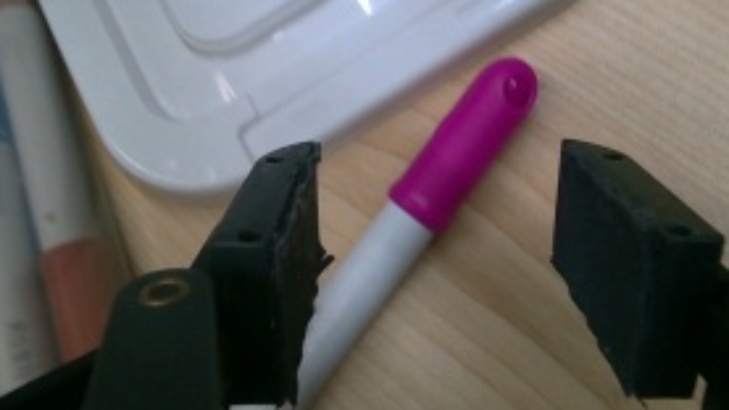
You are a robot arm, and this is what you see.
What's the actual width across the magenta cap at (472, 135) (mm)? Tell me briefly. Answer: 16 mm or so.
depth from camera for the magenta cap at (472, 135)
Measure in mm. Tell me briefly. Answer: Close to 140 mm.
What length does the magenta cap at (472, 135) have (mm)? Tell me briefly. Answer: Estimated 46 mm.
